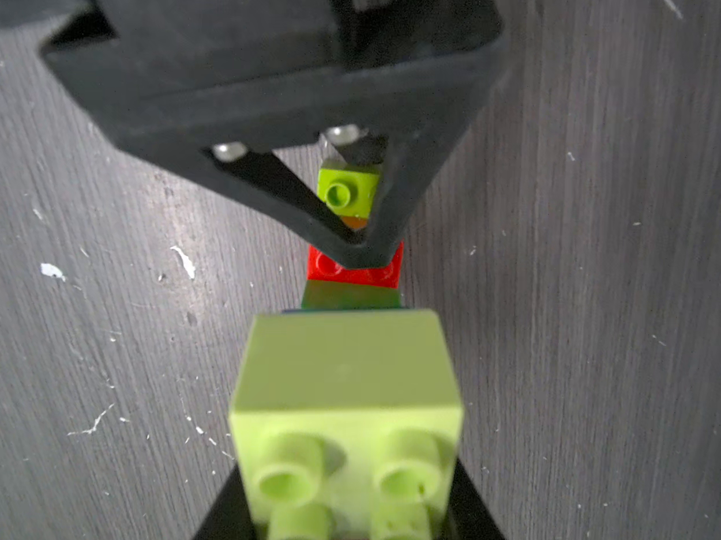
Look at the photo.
Can you tell me the distance from the gripper's fingers to the yellow-green brick located at (346, 386)? I need it in centimetres. A rough figure will do. 4
